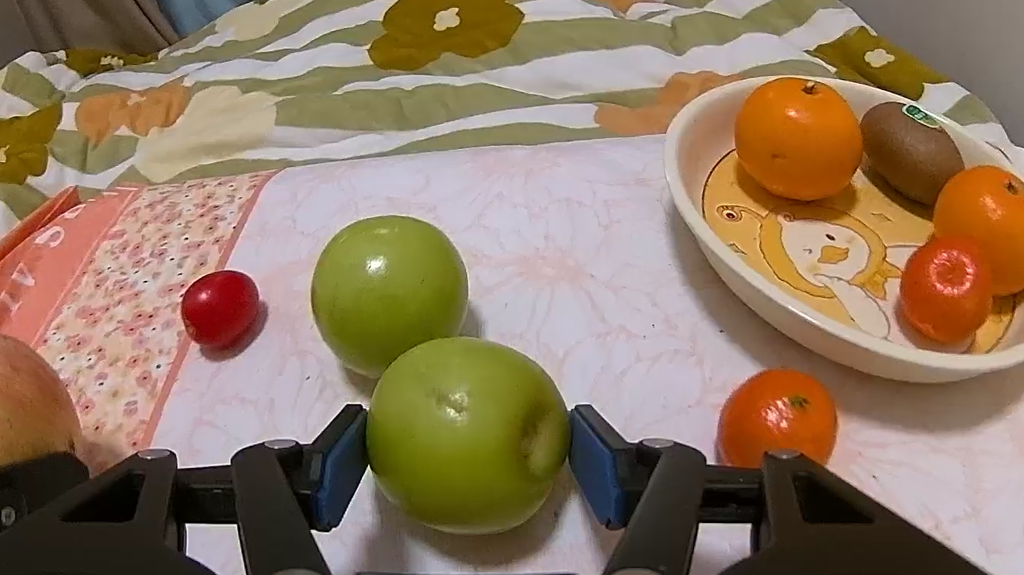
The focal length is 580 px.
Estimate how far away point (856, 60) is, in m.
0.70
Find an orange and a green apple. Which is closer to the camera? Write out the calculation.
Orange: at (798, 133), depth ≈ 20.8 cm
Green apple: at (466, 434), depth ≈ 11.7 cm
Depths: 11.7 < 20.8
Closer: green apple
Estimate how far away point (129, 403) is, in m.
0.21
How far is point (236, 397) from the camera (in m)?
0.21
